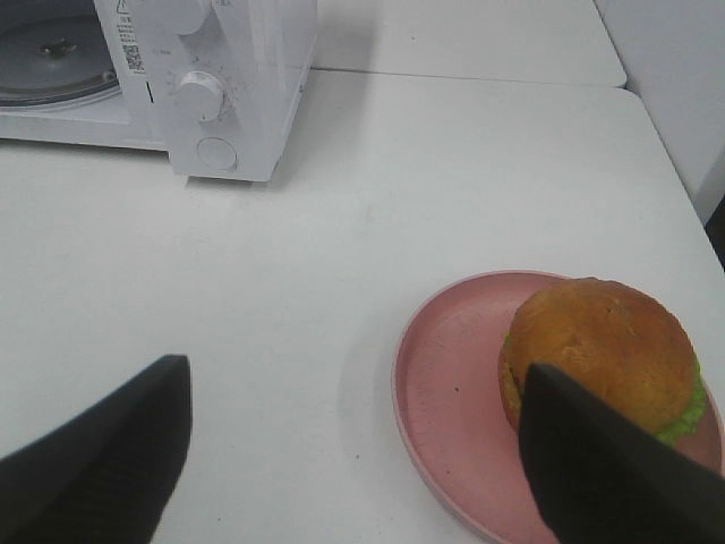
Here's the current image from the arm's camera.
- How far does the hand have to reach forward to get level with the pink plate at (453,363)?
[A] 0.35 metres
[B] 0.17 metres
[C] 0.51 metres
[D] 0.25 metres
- [D] 0.25 metres
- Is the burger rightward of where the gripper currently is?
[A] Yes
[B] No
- [A] Yes
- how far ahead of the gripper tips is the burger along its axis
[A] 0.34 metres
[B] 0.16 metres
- [B] 0.16 metres
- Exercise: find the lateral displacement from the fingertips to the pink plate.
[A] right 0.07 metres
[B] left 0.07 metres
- [A] right 0.07 metres
